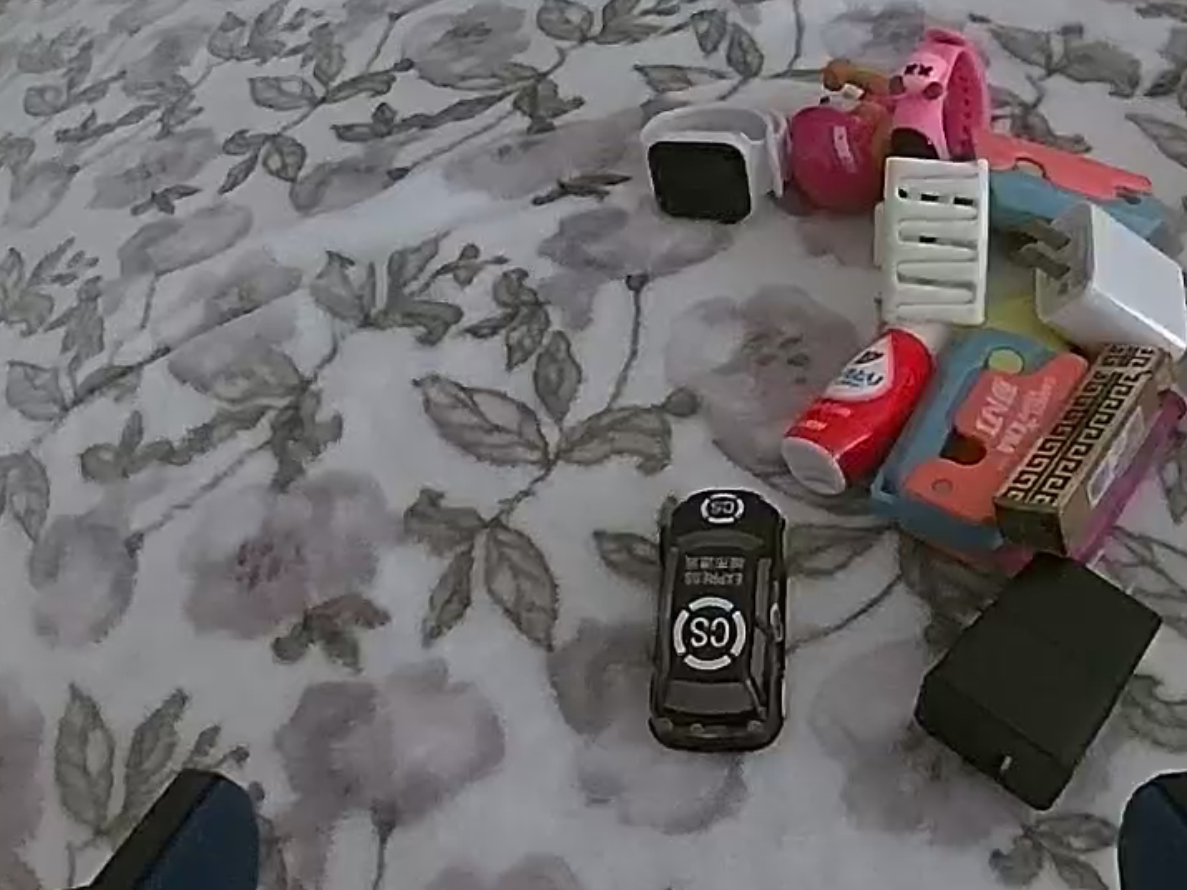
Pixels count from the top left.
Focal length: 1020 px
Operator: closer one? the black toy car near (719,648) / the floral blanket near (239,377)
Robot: Looks like the black toy car.
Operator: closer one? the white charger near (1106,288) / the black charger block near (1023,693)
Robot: Looks like the black charger block.
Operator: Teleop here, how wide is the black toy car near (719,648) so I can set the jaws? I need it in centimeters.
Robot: Maybe 3.1 cm.
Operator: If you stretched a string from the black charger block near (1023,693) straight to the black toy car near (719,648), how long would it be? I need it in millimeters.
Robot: Best guess: 73 mm.
